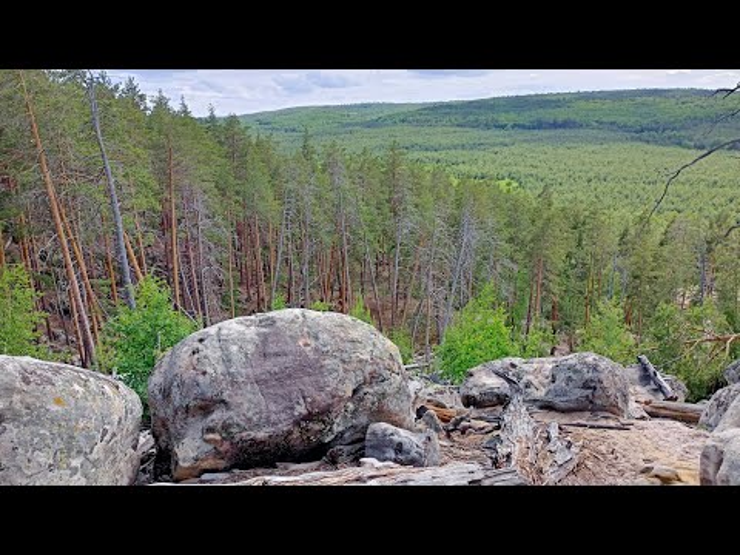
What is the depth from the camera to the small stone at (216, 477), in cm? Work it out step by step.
Opposite edges: (197, 478), (230, 476)
True size parallel to the image plane ≈ 24.0 cm
Apparent size = √((230 − 197)² + (478 − 476)²) = 33 px
Focal length ≈ 620 px
Distance = focal length × true size ÷ apparent size = 620 × 24.0 ÷ 33 = 450.9 cm
